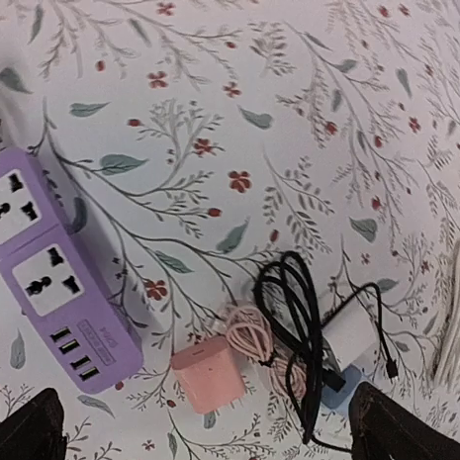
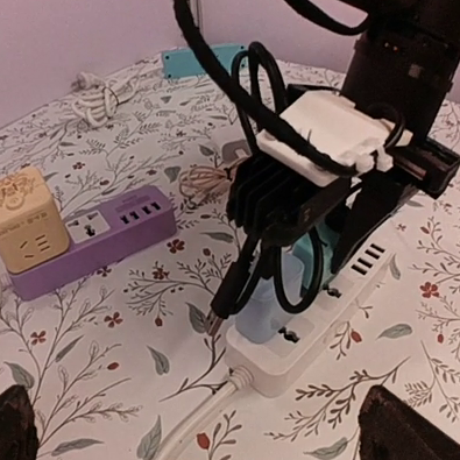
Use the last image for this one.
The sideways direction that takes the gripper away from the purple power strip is right.
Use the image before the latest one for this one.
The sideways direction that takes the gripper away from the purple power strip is right.
